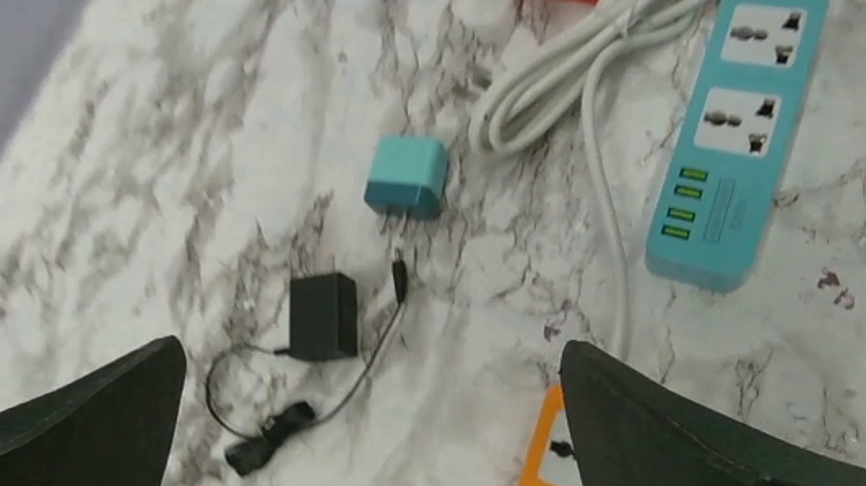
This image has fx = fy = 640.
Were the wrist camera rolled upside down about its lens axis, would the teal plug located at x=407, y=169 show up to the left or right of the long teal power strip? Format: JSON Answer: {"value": "right"}
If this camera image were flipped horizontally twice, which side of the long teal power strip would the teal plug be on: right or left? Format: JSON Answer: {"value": "left"}
